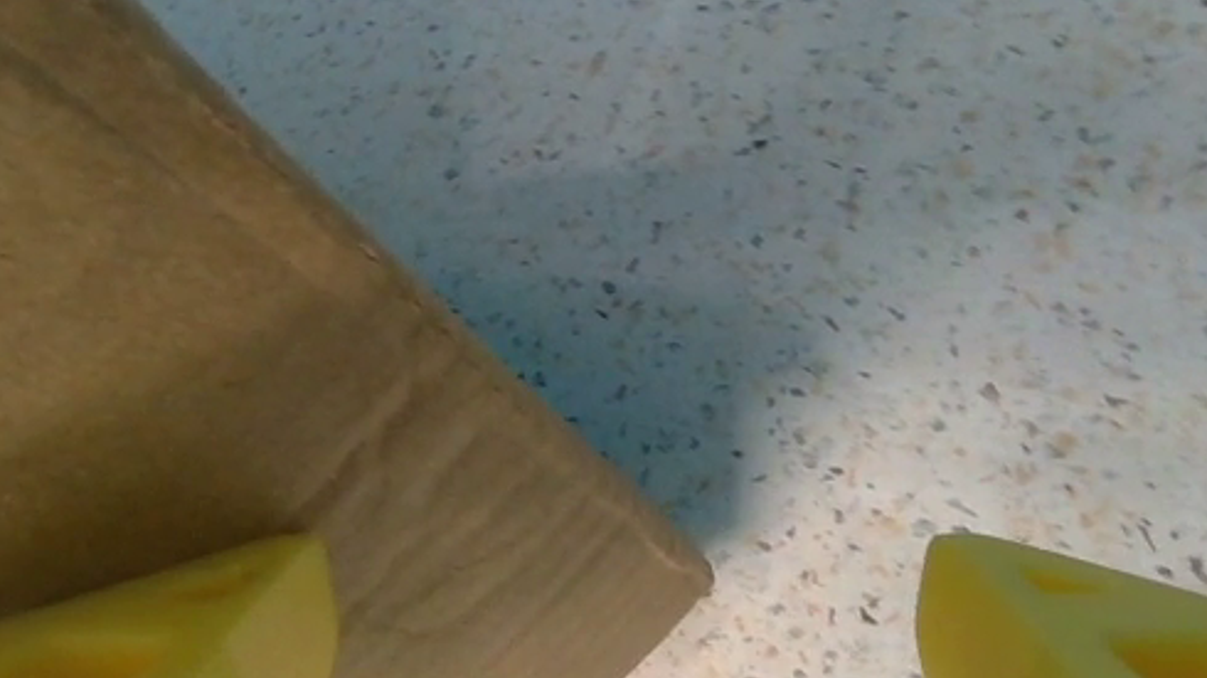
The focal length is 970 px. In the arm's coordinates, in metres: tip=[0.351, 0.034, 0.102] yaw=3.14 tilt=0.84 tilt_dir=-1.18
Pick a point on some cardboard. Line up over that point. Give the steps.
Cardboard: at (117, 356)
Going straight down, the gripper lands at: (823, 552)
Offset right in the picture ≈ -0.023 m
Offset up in the picture ≈ 0.017 m
Picture right, in the arm's axes = (cos(yaw), sin(yaw)) = (cos(3.14), sin(3.14)) = (-1.000, 0.002)
Picture up, in the arm's axes = (-sin(yaw), cos(yaw)) = (-0.002, -1.000)
Move = offset right × picture right + offset up × picture up = -0.023 × (-1.000, 0.002) + 0.017 × (-0.002, -1.000) = (0.023, -0.017) m
Goal = tip + move = (0.351, 0.034) + (0.023, -0.017) = (0.374, 0.017) m
Length of the move = √(0.023² + (-0.017)²) = 0.029 m
Lined up to begin with (within 0.02 m)? 0.029 ≥ 0.02, so no
